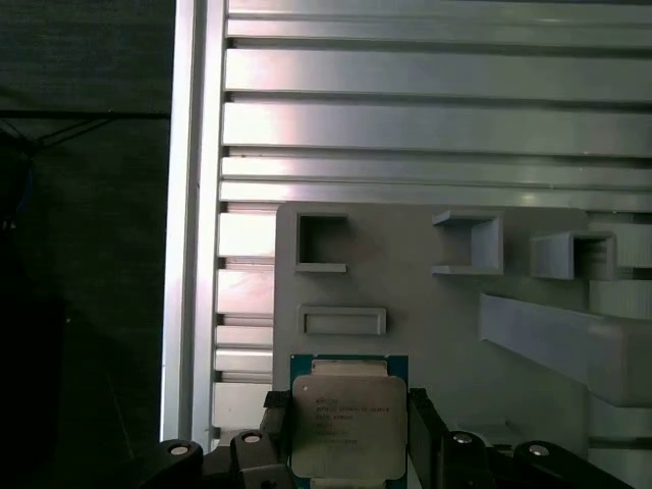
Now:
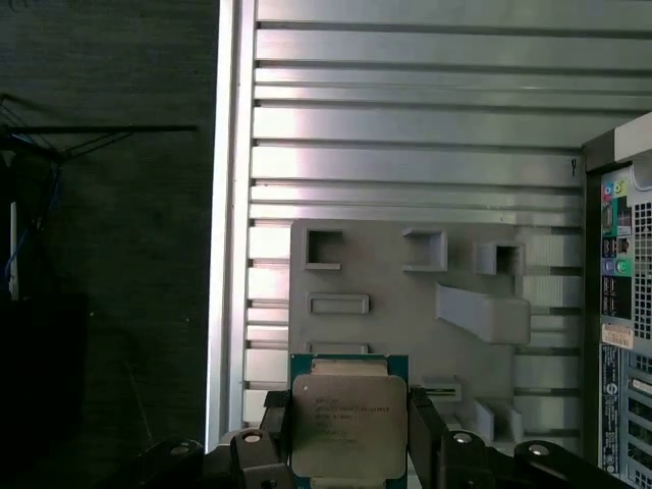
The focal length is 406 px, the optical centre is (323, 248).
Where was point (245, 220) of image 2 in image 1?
[213, 204]
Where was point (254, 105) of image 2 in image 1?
[226, 46]
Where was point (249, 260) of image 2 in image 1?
[219, 258]
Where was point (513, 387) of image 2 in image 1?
[588, 436]
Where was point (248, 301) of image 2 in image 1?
[217, 315]
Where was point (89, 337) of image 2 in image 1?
[65, 346]
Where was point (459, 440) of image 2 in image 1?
on the gripper
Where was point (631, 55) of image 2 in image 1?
out of view
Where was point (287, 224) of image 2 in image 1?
[272, 209]
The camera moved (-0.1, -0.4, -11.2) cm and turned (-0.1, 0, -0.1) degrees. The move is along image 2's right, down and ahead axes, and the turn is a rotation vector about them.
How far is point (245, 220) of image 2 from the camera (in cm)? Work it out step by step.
Same point in image 1: (213, 204)
Lens distortion: small
Corrected for the turn = (213, 204) rotated by (0.1, 0, 0.1) degrees = (213, 203)
Parallax in x = 213 - 245 = -32 px
Pixels from centre = 213 - 323 = -110 px
Depth = (focal length · move right - pixels from centre · move ahead) / parallax = (406 · (-0.1) - (-110) · (-11.2)) / (-32) = (-40.6 - 1232) / (-32) = -1272.6 / (-32) = 39.8 cm
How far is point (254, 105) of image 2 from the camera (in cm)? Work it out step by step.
Same point in image 1: (226, 46)
Lens distortion: small
Corrected for the turn = (226, 46) rotated by (0.1, 0, 0.1) degrees = (226, 45)
Parallax in y = 45 - 105 = -60 px
Pixels from centre = 45 - 248 = -203 px
Depth = (focal length · move down - pixels from centre · move ahead) / parallax = (406 · (-0.4) - (-203) · (-11.2)) / (-60) = (-162.4 - 2273.6) / (-60) = -2436 / (-60) = 40.6 cm
